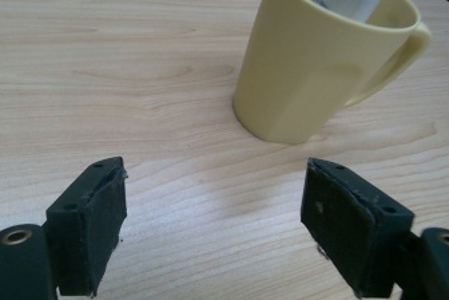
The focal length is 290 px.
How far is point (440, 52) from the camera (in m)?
0.383
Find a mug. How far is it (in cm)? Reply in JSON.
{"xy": [317, 66], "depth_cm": 16.2}
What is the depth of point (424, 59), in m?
0.363
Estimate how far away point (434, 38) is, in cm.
41.0
